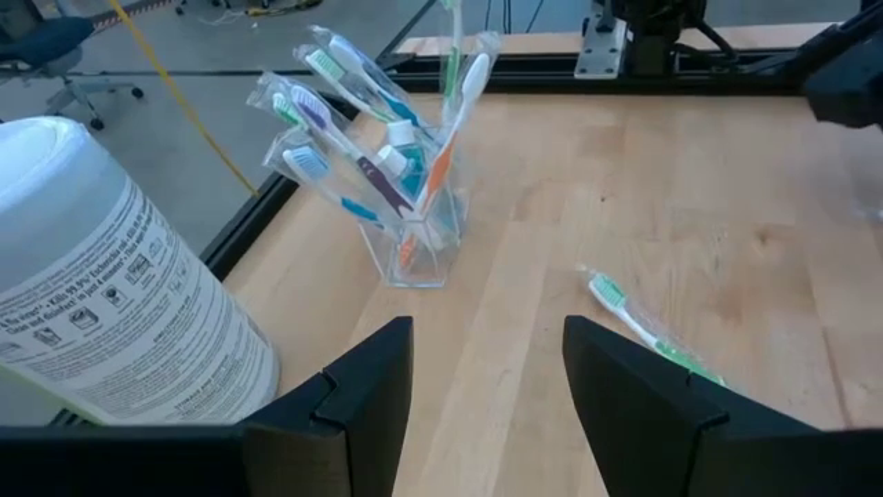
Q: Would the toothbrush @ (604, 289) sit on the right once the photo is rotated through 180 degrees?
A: no
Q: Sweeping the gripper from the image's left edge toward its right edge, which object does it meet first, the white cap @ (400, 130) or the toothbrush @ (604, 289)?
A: the white cap
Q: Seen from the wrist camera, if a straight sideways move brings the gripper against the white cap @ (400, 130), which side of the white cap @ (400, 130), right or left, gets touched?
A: right
